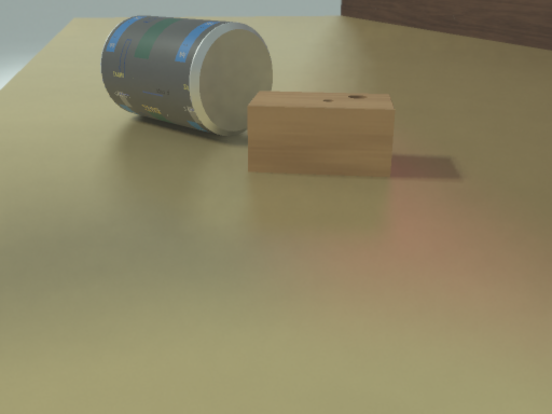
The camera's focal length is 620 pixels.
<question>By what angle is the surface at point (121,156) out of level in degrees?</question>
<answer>0 deg</answer>
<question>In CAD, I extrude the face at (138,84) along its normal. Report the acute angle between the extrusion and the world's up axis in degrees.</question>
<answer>82 deg</answer>
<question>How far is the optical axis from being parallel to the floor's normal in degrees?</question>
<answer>70 deg</answer>
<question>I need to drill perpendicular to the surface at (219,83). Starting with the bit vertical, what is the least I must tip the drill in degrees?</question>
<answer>90 deg</answer>
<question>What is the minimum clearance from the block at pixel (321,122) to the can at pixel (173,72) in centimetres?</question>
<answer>3.5 cm</answer>
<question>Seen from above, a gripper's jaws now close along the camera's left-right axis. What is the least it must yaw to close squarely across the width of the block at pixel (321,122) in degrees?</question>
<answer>84 deg</answer>
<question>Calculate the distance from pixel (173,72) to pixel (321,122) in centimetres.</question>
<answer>11.7 cm</answer>
